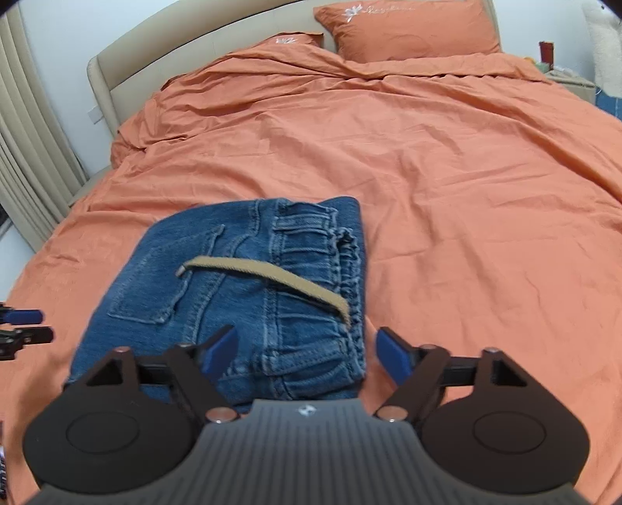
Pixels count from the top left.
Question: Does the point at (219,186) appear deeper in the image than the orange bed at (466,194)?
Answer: yes

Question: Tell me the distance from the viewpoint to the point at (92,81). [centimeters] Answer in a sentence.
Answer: The point at (92,81) sits 97.1 centimeters from the camera.

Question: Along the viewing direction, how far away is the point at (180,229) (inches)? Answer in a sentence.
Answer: The point at (180,229) lies at roughly 13.2 inches from the camera.

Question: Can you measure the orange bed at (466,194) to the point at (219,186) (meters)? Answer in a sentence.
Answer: A straight line from the orange bed at (466,194) to the point at (219,186) would be 0.363 meters long.

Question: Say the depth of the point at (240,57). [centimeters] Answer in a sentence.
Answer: The point at (240,57) appears at a camera distance of 78.1 centimeters.

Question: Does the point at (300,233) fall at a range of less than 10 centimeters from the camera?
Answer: no

